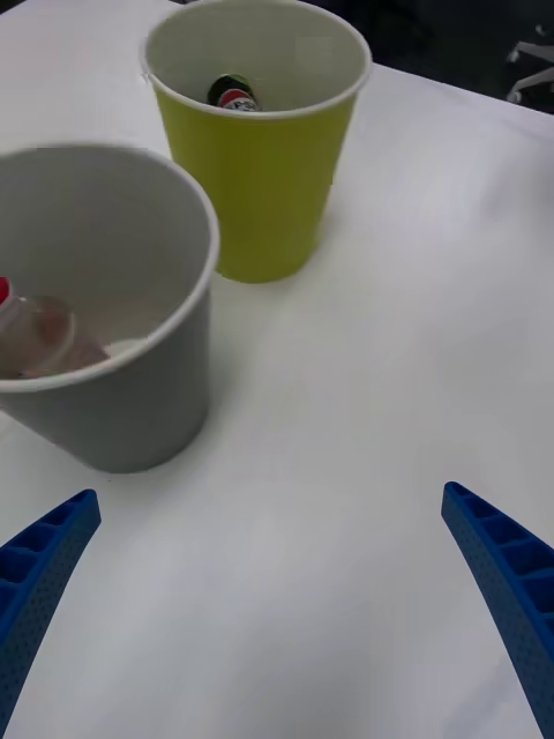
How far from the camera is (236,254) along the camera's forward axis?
514 mm

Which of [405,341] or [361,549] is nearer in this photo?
[361,549]

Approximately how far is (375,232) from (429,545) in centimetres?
39.5

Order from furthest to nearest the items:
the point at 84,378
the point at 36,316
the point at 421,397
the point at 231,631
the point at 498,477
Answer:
the point at 421,397
the point at 498,477
the point at 231,631
the point at 36,316
the point at 84,378

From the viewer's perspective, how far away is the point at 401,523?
1.392 ft

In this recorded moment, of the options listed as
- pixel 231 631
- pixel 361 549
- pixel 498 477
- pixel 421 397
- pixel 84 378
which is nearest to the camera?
pixel 84 378

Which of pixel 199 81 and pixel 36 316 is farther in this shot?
pixel 199 81

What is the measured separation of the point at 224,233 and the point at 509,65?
279.5 cm

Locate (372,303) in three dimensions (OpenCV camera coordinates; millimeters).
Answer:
(117, -83, 549)

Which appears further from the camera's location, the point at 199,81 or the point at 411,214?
the point at 411,214

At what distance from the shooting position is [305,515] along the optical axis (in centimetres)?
42.5

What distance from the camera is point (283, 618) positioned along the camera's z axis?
1.256ft

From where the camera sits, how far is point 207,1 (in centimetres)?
44.8

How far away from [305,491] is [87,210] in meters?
0.314

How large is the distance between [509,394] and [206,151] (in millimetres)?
397

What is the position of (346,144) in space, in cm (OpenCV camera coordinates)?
(11.0, -34.9, 69.4)

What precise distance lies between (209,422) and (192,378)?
139 millimetres

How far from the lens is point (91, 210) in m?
0.368

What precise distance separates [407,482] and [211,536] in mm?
195

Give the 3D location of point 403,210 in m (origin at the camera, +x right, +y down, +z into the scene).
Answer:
(0.177, -0.223, 0.626)

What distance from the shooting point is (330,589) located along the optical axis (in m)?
0.395

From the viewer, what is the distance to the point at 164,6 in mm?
872

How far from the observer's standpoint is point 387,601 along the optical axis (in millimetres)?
392
